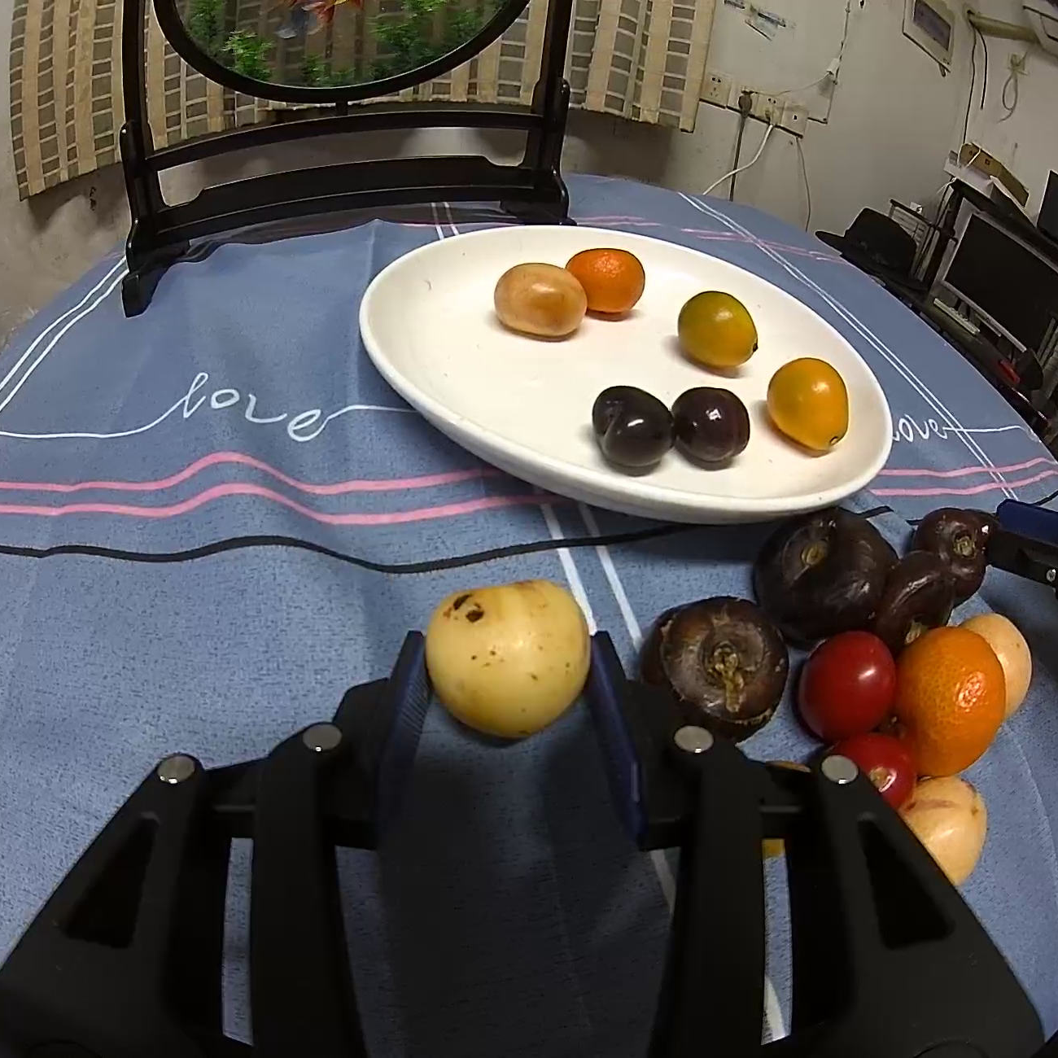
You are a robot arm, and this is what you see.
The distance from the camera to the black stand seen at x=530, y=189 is thirty-seven centimetres.
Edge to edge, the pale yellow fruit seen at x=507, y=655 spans four centimetres.
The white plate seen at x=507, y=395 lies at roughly twenty centimetres from the camera.
